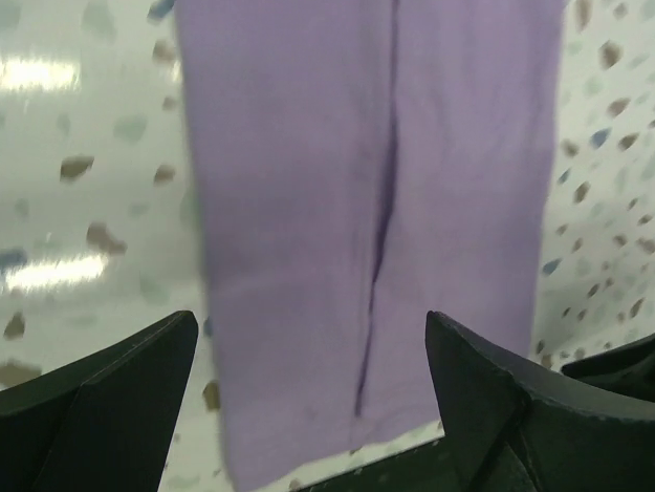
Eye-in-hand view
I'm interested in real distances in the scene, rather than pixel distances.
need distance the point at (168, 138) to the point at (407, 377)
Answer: About 21.7 cm.
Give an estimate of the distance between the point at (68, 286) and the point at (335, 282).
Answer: About 14.2 cm.
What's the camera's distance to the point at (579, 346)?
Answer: About 35.2 cm.
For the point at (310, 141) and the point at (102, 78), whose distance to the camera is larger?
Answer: The point at (310, 141).
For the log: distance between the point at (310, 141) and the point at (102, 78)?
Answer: About 10.3 cm.
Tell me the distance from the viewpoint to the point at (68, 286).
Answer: About 19.9 cm.
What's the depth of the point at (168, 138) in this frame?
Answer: About 20.0 cm.
